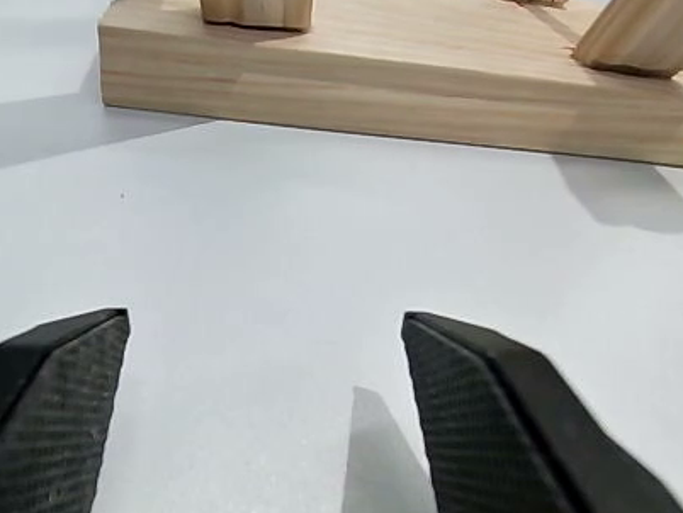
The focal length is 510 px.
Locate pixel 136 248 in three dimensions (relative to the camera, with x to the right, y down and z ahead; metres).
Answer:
(-0.052, -0.002, 0.126)

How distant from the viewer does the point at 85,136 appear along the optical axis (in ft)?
0.529

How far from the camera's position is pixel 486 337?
3.22 inches

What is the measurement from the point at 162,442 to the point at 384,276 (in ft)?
0.245

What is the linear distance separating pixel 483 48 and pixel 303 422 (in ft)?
0.590

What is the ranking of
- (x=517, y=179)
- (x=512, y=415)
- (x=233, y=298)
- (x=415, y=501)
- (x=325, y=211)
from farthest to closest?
1. (x=517, y=179)
2. (x=325, y=211)
3. (x=233, y=298)
4. (x=415, y=501)
5. (x=512, y=415)

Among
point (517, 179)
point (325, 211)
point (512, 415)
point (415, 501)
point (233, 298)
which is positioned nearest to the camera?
point (512, 415)

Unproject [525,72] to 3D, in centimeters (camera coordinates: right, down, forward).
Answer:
(6.6, -6.6, 20.9)

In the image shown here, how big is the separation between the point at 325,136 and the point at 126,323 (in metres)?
0.125

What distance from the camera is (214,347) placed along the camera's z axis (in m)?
0.108

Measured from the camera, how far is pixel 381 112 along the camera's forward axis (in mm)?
202

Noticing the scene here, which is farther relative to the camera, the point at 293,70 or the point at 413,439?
the point at 293,70

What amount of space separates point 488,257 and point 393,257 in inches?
1.16

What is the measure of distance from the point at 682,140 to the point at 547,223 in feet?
0.306

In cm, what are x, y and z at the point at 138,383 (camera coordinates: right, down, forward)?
(-4.0, 2.5, 9.6)

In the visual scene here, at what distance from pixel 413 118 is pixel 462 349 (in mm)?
143

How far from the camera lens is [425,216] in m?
0.168

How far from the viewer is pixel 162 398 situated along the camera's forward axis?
9.4 cm

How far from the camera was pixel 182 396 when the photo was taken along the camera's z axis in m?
0.096

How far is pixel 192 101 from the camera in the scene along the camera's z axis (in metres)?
0.187

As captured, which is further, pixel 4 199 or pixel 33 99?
pixel 33 99

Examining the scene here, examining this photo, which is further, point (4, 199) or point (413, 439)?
point (4, 199)

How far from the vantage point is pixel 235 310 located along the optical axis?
11.8 centimetres
